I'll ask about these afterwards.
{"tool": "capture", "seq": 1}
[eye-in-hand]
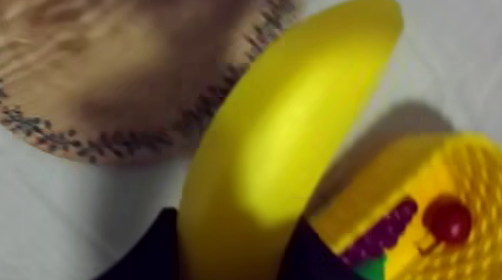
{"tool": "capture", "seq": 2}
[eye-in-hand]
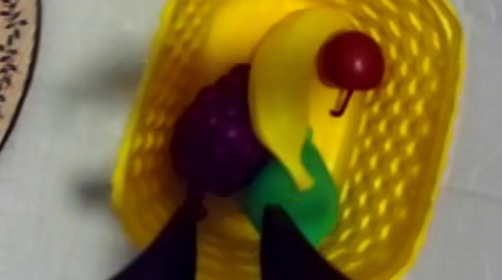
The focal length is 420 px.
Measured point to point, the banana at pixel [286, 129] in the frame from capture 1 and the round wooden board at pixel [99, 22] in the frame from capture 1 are 0.267 m apart.
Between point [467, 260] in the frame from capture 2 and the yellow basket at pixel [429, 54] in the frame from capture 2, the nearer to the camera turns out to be the yellow basket at pixel [429, 54] in the frame from capture 2.
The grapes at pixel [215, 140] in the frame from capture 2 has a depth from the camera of 0.251 m.
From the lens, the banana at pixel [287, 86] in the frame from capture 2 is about 0.241 m away.
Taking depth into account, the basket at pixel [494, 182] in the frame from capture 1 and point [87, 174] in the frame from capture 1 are 0.353 m apart.
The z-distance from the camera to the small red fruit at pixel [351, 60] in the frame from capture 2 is 0.274 m.
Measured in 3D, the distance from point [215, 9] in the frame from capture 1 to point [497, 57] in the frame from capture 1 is 0.295 m.
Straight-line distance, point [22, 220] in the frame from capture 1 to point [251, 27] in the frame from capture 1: 0.258 m.
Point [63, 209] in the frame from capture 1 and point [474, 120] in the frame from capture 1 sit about 0.404 m from each other.
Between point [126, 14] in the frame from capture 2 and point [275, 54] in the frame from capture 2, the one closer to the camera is point [275, 54] in the frame from capture 2.
